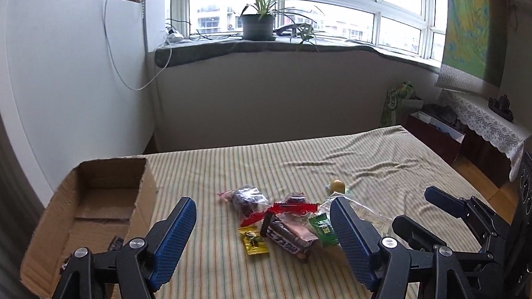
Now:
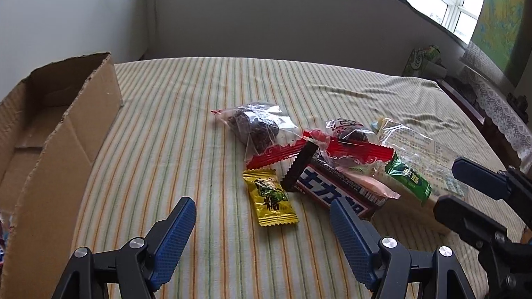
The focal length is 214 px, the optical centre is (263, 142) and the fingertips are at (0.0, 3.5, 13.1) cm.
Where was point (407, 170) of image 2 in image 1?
[324, 224]
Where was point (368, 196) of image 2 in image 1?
[299, 241]
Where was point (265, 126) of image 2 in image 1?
[248, 202]
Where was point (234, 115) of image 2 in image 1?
[231, 196]
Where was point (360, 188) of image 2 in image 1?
[295, 236]
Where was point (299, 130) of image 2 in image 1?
[271, 201]
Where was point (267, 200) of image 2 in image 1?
[252, 242]
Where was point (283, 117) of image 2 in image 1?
[259, 195]
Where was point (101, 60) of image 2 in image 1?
[143, 166]
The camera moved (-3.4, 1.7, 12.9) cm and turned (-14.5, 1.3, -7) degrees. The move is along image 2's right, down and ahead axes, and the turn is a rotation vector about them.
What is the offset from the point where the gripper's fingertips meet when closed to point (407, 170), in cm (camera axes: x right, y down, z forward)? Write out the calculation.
Match in image 1: (324, 224)
Lens distortion: too large to triangulate
Estimated depth ≈ 13.0 cm
Right of the camera ≈ 10.6 cm
Down from the camera ≈ 2.0 cm
Offset = (right, down, depth) − fingertips = (10.6, 2.0, 13.0) − (0.0, 3.5, 13.1) = (10.6, -1.5, -0.1) cm
Would closing now pinch that exact spot? no
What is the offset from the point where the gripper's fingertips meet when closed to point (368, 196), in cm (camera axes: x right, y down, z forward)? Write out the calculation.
Match in image 1: (299, 241)
Lens distortion: too large to triangulate
Estimated depth ≈ 12.0 cm
Right of the camera ≈ 6.6 cm
Down from the camera ≈ 3.3 cm
Offset = (right, down, depth) − fingertips = (6.6, 3.3, 12.0) − (0.0, 3.5, 13.1) = (6.6, -0.2, -1.1) cm
Would closing now pinch that exact spot? no
